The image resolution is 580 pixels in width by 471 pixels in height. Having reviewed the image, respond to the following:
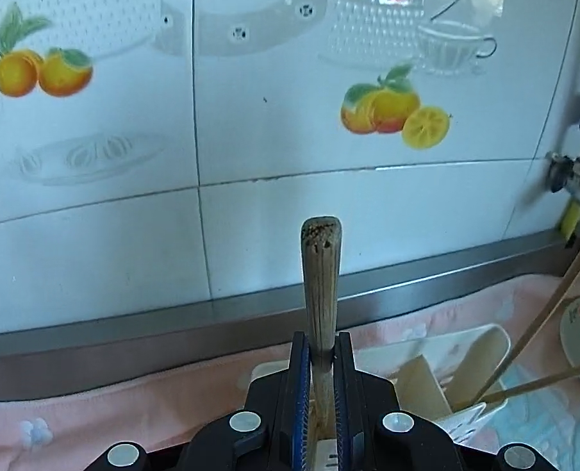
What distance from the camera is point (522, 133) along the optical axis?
326mm

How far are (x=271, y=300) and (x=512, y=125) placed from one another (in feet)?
0.90

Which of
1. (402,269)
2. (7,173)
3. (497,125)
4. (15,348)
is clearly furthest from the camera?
(402,269)

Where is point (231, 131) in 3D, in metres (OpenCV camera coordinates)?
(-0.039, -0.067, 0.248)

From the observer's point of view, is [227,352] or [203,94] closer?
[203,94]

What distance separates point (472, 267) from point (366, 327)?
5.17 inches

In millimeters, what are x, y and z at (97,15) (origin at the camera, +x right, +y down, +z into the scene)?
(-110, -122, 177)

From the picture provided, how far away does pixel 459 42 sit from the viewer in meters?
0.25

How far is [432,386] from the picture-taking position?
25.9 centimetres

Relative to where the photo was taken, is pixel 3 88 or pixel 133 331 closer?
pixel 3 88

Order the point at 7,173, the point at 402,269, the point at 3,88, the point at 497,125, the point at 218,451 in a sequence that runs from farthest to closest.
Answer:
the point at 402,269
the point at 497,125
the point at 7,173
the point at 3,88
the point at 218,451

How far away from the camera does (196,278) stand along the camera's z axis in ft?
1.03

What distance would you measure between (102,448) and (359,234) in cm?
30.9

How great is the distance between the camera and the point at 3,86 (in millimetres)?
177

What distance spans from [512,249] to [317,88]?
1.020ft

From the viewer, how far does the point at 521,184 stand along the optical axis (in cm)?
37.0

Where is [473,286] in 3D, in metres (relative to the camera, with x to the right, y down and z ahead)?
(0.203, 0.057, 0.402)

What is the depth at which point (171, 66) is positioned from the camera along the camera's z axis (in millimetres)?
211

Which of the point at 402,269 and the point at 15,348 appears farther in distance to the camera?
the point at 402,269

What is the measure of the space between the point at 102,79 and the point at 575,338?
585 millimetres

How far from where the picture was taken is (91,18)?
0.18 meters

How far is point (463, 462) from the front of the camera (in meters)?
0.07

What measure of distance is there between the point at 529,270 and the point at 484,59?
28.4 cm
